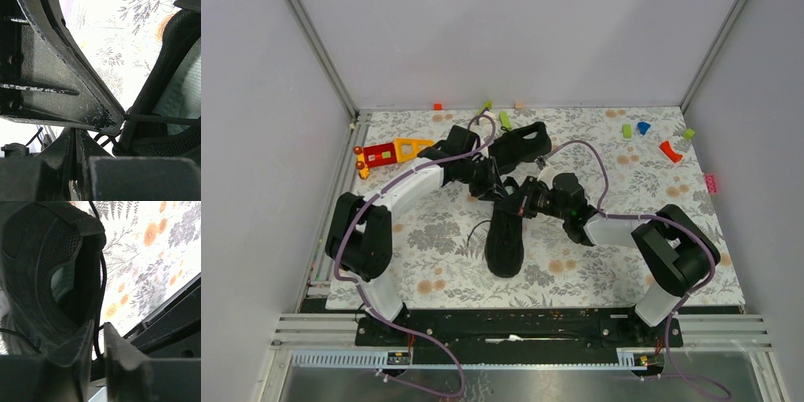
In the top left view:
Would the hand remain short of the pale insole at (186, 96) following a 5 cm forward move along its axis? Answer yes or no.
No.
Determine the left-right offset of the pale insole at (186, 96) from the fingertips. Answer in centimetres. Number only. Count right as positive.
+9.4
